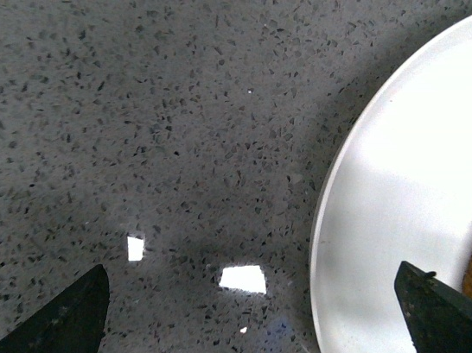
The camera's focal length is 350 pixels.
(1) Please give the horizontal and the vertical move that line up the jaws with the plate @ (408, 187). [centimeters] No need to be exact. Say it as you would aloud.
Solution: Six centimetres to the right / one centimetre up
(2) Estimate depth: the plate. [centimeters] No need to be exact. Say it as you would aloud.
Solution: Thirteen centimetres
